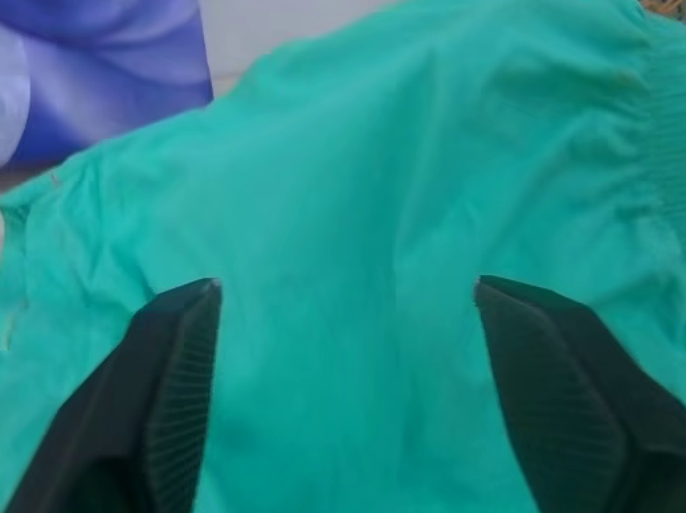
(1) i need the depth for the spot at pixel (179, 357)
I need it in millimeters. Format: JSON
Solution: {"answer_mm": 72}
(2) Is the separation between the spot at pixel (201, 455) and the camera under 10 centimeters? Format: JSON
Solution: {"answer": true}
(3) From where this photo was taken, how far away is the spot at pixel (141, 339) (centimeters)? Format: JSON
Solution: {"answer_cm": 7.4}
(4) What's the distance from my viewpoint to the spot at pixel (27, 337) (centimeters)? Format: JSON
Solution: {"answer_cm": 23.5}
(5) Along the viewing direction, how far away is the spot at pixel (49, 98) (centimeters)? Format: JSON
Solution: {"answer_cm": 36.4}
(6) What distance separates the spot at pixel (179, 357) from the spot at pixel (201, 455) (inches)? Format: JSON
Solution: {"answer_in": 0.8}
